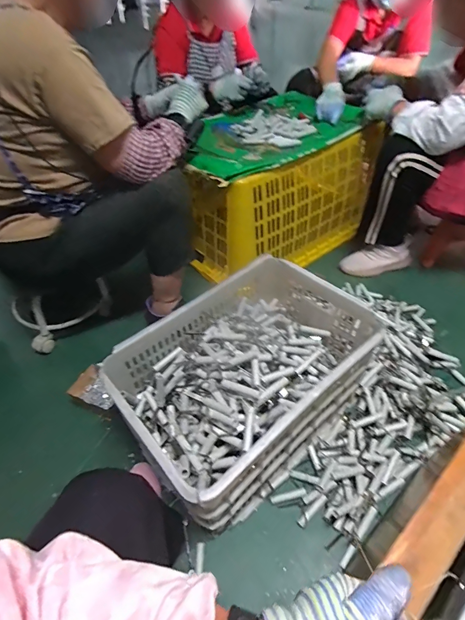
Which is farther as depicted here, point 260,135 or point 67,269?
point 260,135

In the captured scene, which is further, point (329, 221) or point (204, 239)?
point (329, 221)

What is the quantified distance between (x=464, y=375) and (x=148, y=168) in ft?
3.258

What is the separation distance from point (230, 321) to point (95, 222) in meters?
0.405

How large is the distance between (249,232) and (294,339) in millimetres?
418

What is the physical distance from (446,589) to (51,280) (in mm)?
1010

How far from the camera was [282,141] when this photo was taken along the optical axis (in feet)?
3.756

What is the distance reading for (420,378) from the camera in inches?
34.97

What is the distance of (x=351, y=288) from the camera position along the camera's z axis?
120.3cm

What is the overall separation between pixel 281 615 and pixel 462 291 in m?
1.240

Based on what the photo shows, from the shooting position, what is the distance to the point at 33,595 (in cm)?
25.3

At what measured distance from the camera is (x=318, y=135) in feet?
3.917

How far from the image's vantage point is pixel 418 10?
4.598 feet

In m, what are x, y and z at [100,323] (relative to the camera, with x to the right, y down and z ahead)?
(-0.445, 0.046, 1.162)

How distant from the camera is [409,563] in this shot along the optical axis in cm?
45.0

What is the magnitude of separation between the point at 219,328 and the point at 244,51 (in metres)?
1.436

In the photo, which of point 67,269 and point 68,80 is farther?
point 67,269

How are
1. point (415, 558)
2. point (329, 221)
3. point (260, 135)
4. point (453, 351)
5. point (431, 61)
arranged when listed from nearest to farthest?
point (415, 558)
point (453, 351)
point (260, 135)
point (329, 221)
point (431, 61)

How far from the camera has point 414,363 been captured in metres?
0.921

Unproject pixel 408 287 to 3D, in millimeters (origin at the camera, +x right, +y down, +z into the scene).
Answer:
(623, -81, 1236)

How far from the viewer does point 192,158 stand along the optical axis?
3.542 feet

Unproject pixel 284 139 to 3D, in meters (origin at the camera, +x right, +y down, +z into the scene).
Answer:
(0.172, -0.572, 1.156)

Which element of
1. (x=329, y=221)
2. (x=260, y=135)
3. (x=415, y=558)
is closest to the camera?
(x=415, y=558)
